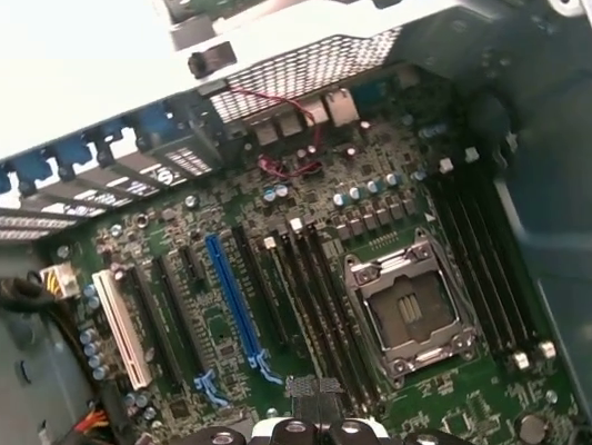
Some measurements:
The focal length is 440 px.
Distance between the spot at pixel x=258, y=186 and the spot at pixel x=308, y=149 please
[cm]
4.6 cm
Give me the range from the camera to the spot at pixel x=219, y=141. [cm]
30.8 cm
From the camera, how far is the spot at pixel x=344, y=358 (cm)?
31.8 cm
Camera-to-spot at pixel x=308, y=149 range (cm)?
32.1 cm
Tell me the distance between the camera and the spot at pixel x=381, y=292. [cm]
32.2 cm
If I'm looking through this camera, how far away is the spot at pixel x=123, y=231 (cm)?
32.4 cm
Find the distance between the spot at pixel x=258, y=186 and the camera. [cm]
32.6 cm
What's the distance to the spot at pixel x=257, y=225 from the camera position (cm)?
32.5 cm
